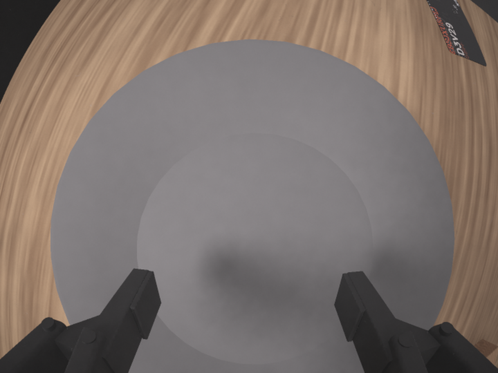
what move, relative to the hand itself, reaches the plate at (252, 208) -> Approximately 0.2 cm right, 1.5 cm up and 3.9 cm forward.
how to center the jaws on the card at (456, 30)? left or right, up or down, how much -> The move is 18.1 cm right and 14.7 cm up.
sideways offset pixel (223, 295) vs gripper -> 1.2 cm left, more or less.
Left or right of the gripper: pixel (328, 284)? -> I'd say right.
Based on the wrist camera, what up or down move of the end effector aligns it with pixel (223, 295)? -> Moving 2.2 cm down aligns it.
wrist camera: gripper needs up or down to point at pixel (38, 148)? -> Up, as the camera sees it.
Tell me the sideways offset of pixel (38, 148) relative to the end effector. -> My estimate is 13.5 cm left.
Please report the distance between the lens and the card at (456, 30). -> Close to 13.6 cm.
